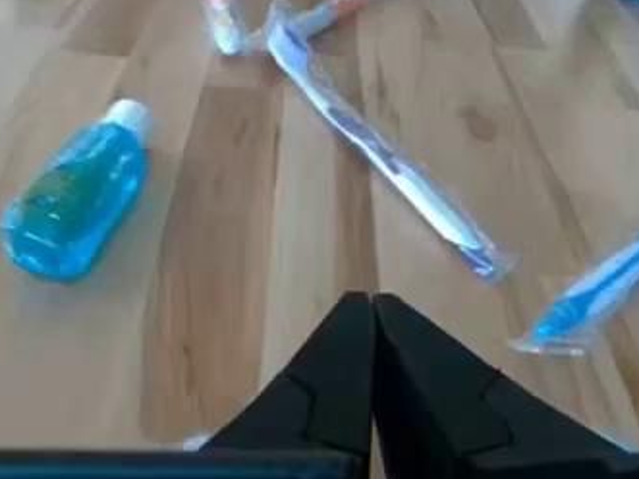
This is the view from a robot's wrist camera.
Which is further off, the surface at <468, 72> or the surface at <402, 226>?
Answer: surface at <468, 72>
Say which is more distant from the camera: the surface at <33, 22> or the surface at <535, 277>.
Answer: surface at <33, 22>
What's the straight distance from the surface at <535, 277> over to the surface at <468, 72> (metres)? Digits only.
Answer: 0.146
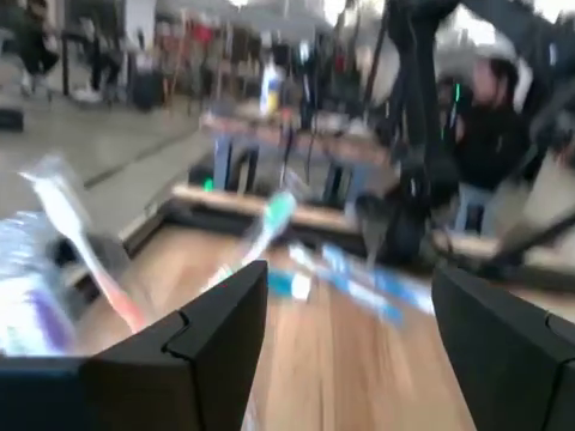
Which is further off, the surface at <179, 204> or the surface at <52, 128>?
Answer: surface at <52, 128>
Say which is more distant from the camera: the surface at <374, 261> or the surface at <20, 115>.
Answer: surface at <20, 115>
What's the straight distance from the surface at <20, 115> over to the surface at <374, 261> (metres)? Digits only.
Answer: 3.864
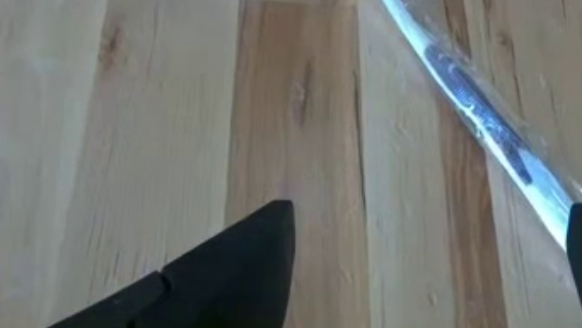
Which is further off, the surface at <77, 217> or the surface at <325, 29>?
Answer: surface at <325, 29>
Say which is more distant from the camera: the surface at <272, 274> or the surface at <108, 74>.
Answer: surface at <108, 74>
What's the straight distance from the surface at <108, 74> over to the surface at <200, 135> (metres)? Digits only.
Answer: 0.037
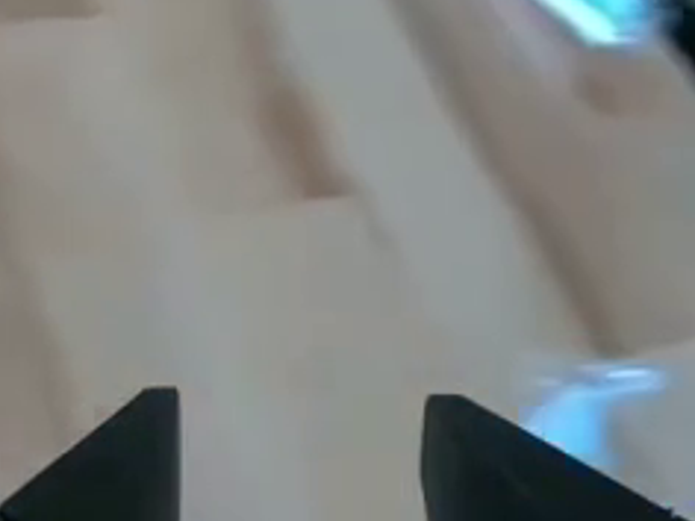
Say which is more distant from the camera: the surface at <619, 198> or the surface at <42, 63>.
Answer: surface at <619, 198>
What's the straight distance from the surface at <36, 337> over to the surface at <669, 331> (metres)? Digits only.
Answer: 0.157
